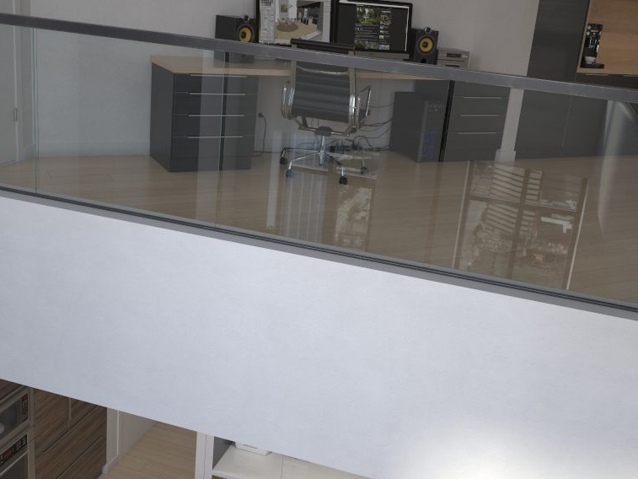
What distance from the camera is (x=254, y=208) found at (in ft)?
11.5

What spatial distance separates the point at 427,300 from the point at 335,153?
76 cm

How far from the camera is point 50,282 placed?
385cm

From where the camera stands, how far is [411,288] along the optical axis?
328cm

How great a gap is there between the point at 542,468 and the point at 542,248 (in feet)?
3.25

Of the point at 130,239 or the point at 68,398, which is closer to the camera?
the point at 130,239

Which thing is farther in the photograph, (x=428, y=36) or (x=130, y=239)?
(x=428, y=36)

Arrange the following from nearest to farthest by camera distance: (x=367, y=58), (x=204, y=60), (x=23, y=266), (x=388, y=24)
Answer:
(x=367, y=58) < (x=204, y=60) < (x=23, y=266) < (x=388, y=24)

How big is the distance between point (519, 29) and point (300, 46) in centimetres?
219

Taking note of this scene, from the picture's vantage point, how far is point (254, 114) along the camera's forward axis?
11.0ft

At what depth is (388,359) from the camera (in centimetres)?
341

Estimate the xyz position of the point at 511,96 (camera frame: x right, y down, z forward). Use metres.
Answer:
(0.78, -0.58, 3.01)

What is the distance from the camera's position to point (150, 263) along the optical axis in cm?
364

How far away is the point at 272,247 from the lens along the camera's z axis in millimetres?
3448

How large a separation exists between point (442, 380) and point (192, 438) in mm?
5236

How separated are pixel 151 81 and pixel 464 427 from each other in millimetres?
2141

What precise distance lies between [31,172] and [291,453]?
1928mm

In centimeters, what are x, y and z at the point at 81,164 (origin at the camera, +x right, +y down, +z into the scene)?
(-118, -37, 371)

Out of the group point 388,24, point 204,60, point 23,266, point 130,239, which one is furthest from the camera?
point 388,24

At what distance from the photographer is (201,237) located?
351 cm

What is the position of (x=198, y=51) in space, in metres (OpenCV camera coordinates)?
(-0.55, -0.85, 3.35)

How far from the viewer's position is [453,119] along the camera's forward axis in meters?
3.11

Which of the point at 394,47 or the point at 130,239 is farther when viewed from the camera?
the point at 394,47
